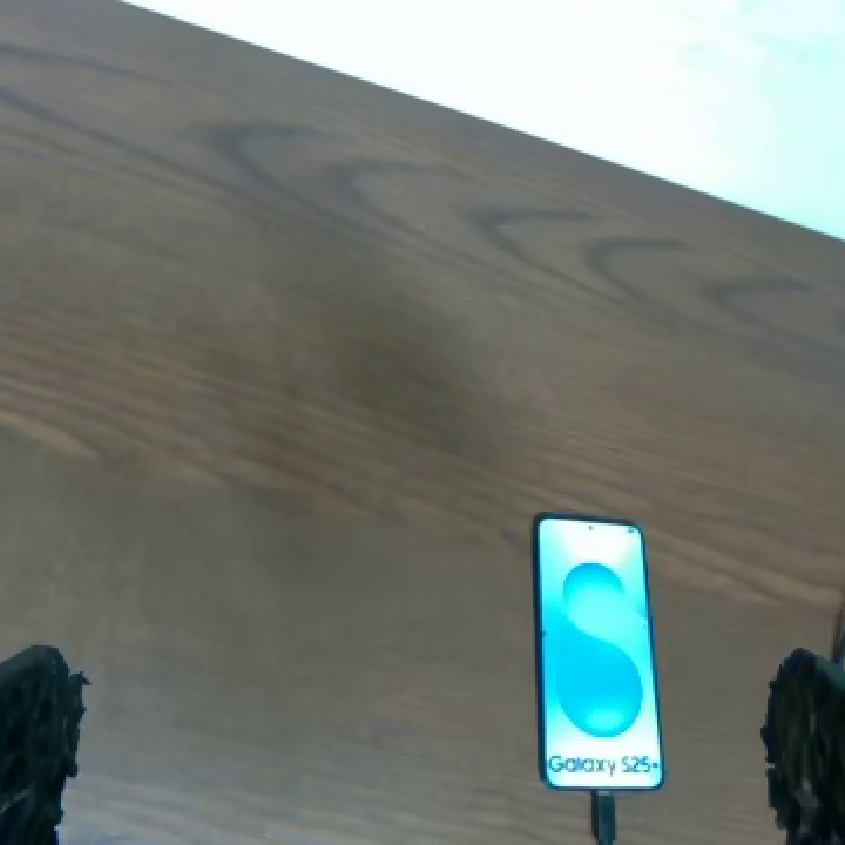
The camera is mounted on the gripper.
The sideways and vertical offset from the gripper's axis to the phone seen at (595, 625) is 0.101 meters to the right and 0.244 meters down.
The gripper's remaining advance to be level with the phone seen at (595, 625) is 0.294 meters.
